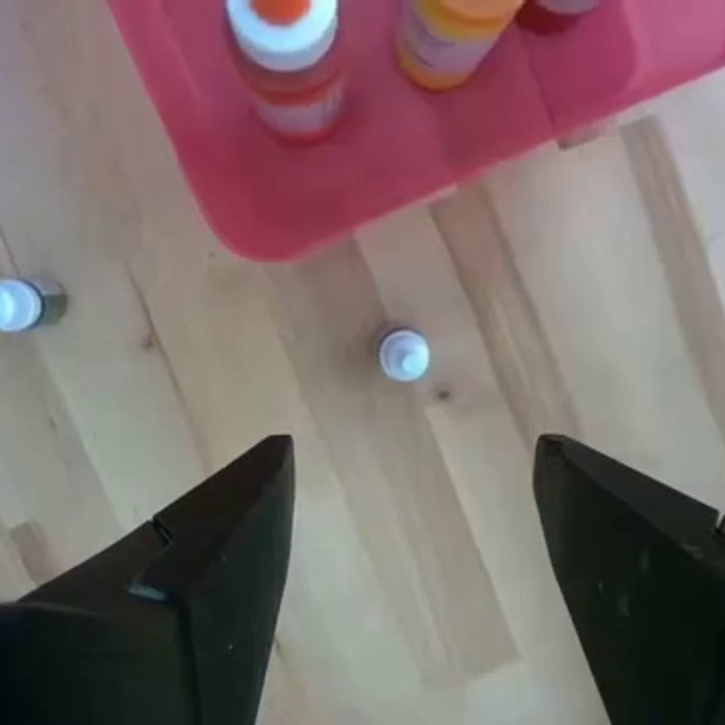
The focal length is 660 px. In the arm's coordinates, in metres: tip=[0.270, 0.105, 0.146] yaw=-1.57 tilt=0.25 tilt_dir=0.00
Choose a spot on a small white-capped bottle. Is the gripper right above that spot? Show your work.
Small white-capped bottle: at (407, 357)
Where the gripper would land: (398, 376)
Gap right in the picture ~ 0.003 m
Gap up in the picture ~ 0.007 m
Picture right, in the arm's axes = (cos(yaw), sin(yaw)) = (cos(-1.57), sin(-1.57)) = (0.001, -1.000)
Picture up, in the arm's axes = (-sin(yaw), cos(yaw)) = (1.000, 0.001)
Move = gap right * picture right + gap up * picture up = 0.003 * (0.001, -1.000) + 0.007 * (1.000, 0.001) = (0.007, -0.003) m
Goal = tip + move = (0.270, 0.105) + (0.007, -0.003) = (0.277, 0.102) m
Length of the move = sqrt(0.007**2 + (-0.003)**2) = 0.008 m
Lined up (within 0.02 m)? 0.008 < 0.02, so yes
